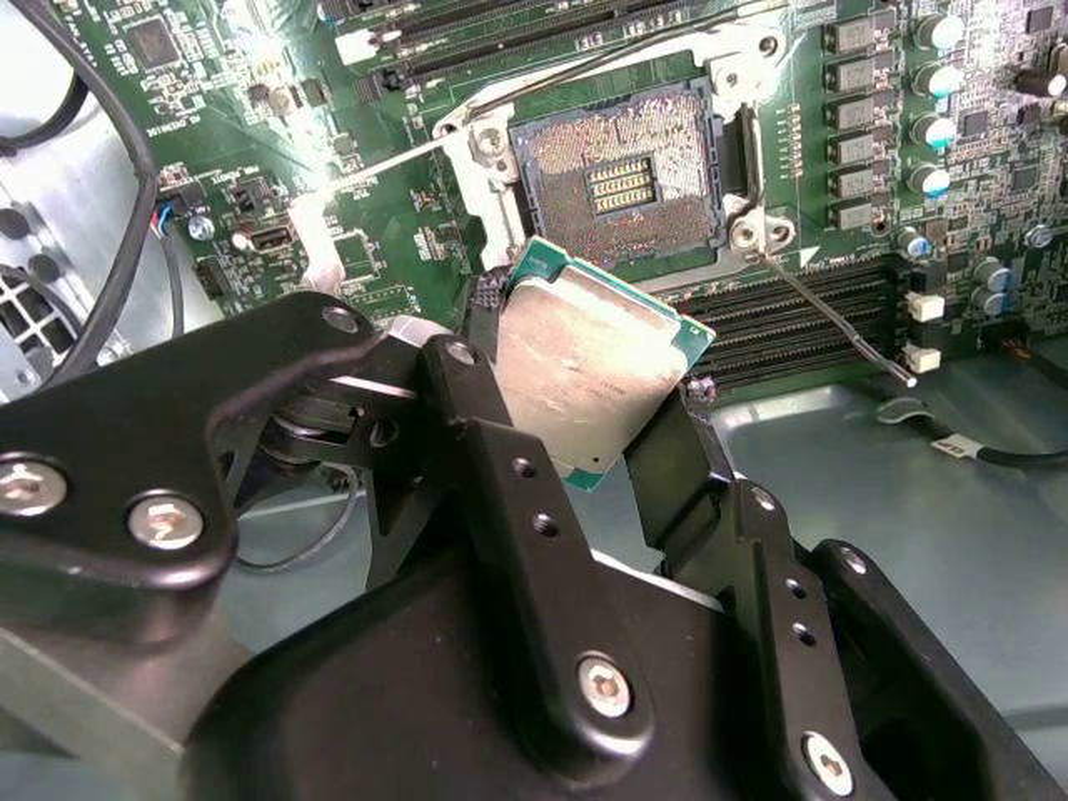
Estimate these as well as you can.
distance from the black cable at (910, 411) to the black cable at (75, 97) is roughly 11.1 inches
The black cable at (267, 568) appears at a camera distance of 9.4 inches.
